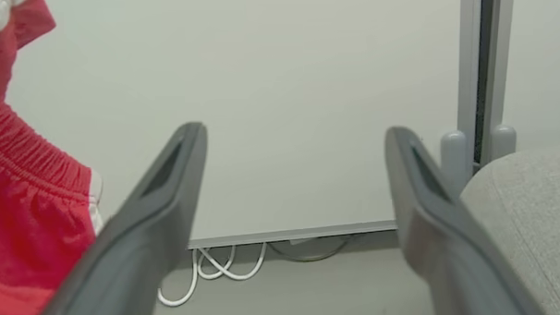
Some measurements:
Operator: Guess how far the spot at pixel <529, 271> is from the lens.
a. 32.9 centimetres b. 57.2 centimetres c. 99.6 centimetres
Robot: a
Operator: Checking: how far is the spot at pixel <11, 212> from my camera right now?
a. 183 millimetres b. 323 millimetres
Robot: a
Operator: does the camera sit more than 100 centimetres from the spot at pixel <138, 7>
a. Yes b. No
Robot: b
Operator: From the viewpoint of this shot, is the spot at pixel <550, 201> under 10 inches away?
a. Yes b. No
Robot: b
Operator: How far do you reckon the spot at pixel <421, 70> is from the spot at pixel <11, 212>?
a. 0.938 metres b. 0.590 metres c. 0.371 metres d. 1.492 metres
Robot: b
